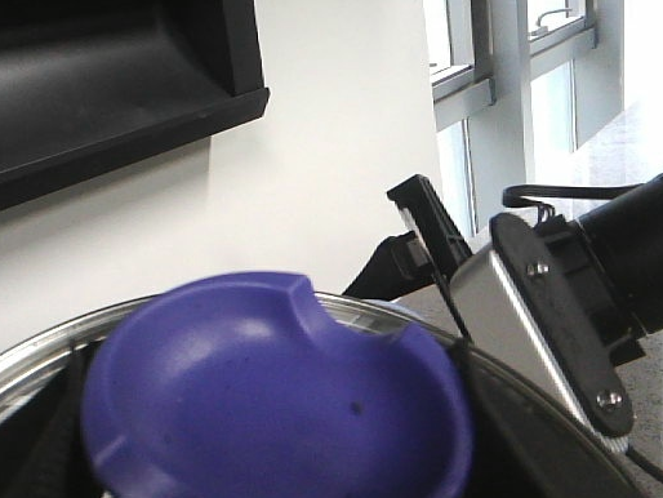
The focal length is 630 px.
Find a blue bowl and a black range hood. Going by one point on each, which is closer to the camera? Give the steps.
Blue bowl: pixel (248, 421), depth ≈ 9.2 cm
Black range hood: pixel (39, 59), depth ≈ 40.9 cm
Compare the depths: 9.2 < 40.9
Answer: blue bowl
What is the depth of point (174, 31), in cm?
48.4
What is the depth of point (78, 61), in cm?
42.7
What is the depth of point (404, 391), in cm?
9.1
